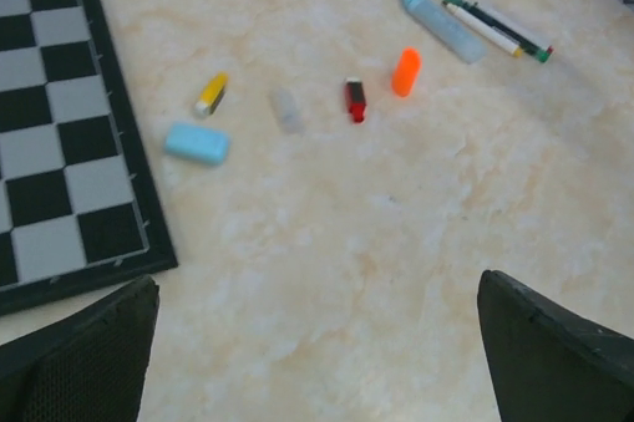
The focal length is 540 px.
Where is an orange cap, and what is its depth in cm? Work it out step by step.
Position in the image: (410, 62)
Edges: (397, 95), (415, 50)
Size in pixels = √((415 − 397)² + (95 − 50)²) = 48 px
Real size ≈ 3.8 cm
Distance = focal length × real size ÷ size in pixels = 540 × 3.8 ÷ 48 = 42.8 cm
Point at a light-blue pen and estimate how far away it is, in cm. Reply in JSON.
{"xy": [427, 13], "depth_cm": 48.3}
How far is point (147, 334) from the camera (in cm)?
14.0
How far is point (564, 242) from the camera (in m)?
0.402
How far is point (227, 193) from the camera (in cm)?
37.5
